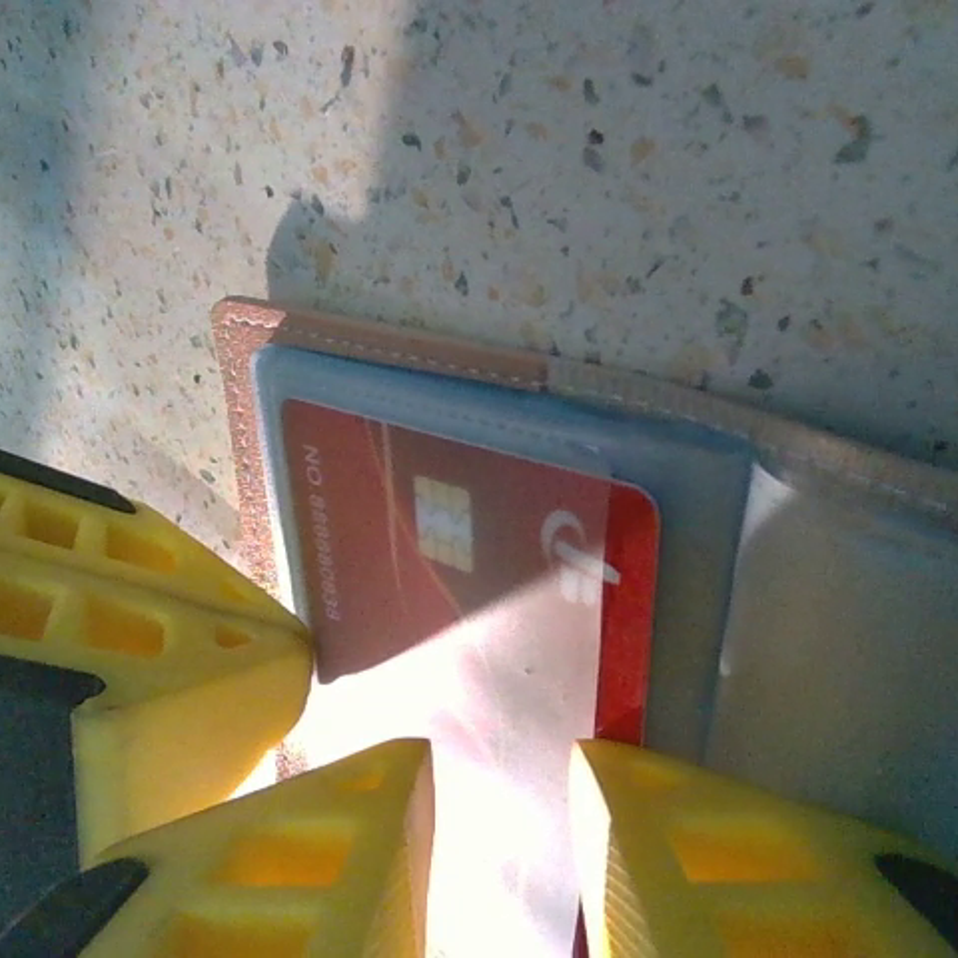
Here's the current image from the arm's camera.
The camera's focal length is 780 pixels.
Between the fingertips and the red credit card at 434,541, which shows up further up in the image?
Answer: the red credit card at 434,541
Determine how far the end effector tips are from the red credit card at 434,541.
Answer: 2.9 cm
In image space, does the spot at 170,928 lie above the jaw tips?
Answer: no
